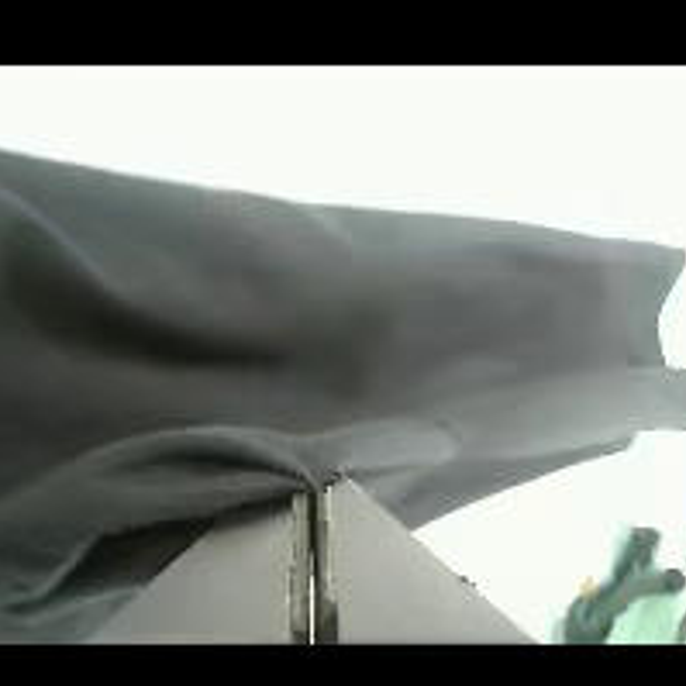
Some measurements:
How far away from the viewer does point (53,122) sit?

22.5 centimeters

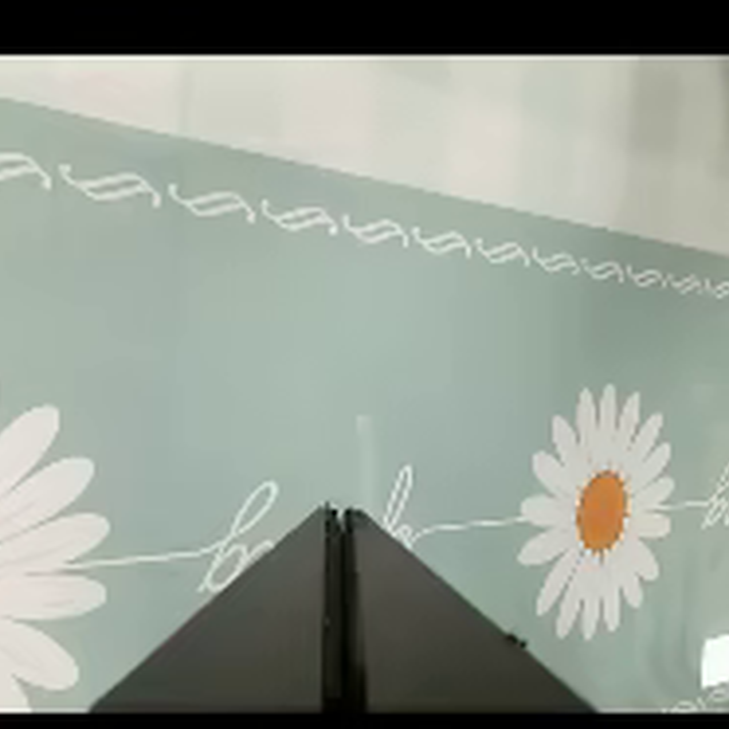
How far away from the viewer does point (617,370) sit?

45.2 centimeters

